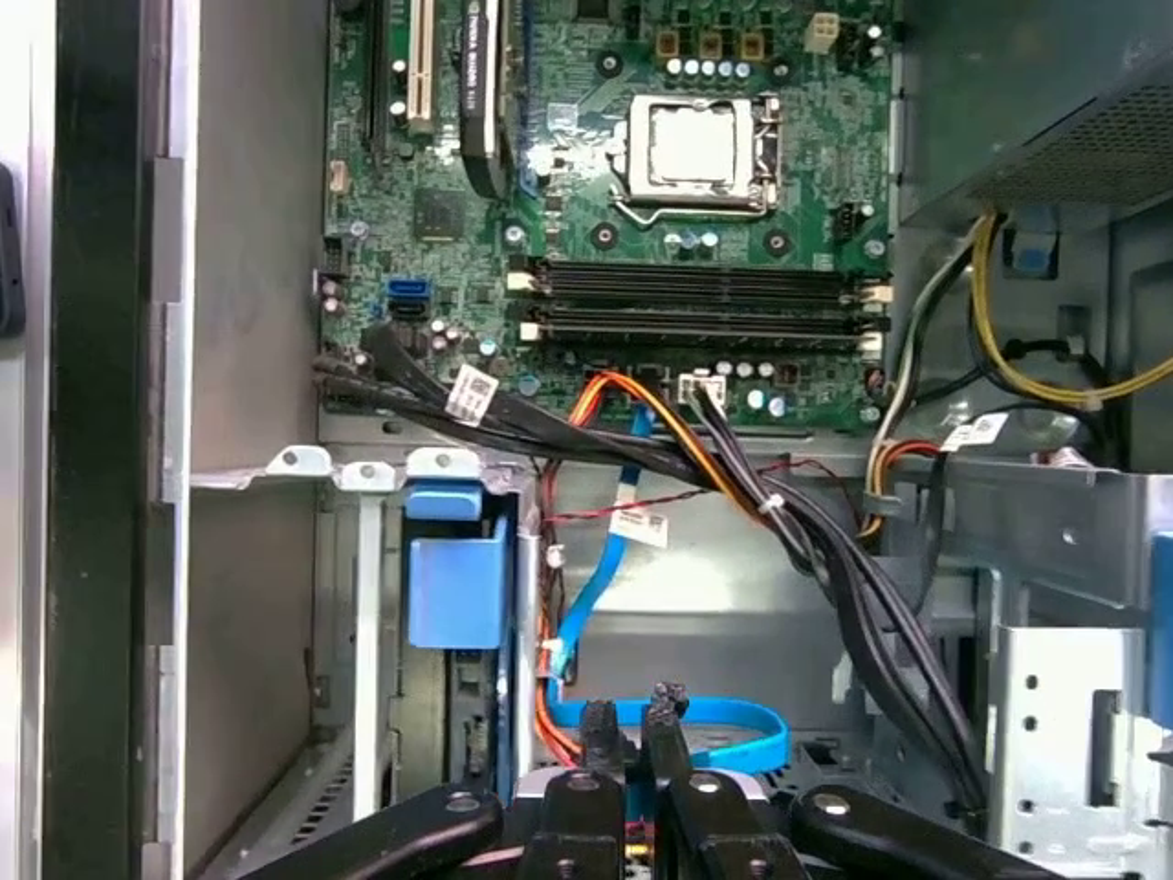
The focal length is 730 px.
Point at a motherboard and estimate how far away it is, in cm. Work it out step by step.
Position in the image: (580, 187)
Edges: (326, 197), (888, 218)
Span in pixels = √((888 - 326)² + (218 - 197)²) = 562 px
Actual span ≈ 24.3 cm
Distance = focal length · actual span / span in pixels = 730 · 24.3 / 562 = 31.6 cm
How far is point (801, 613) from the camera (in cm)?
33.6
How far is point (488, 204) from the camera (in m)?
0.311
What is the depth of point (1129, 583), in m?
0.178
